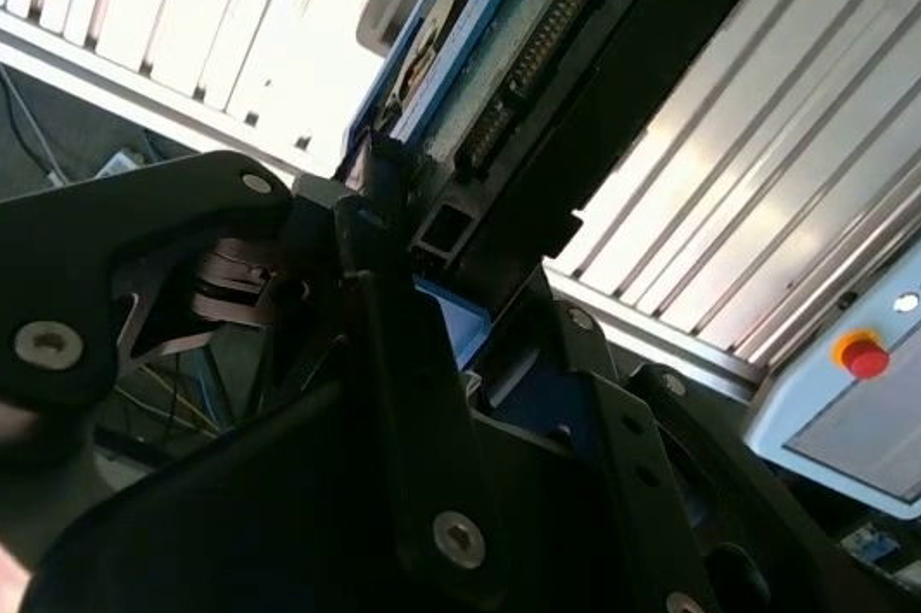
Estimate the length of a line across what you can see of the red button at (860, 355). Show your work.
Real size: about 3.1 cm
Opposite edges: (849, 344), (880, 374)
Size in the image = sqrt((880 - 849)^2 + (374 - 344)^2) = 43 px
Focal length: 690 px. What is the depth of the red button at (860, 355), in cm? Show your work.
Distance from the camera = focal length * real size / size in the image = 690 * 3.1 / 43 = 49.7 cm
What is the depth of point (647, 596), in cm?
7.3
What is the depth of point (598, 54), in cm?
11.0
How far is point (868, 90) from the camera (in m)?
0.47
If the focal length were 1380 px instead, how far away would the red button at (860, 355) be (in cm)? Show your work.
Distance from the camera = focal length * real size / size in the image = 1380 * 3.1 / 43 = 99.5 cm
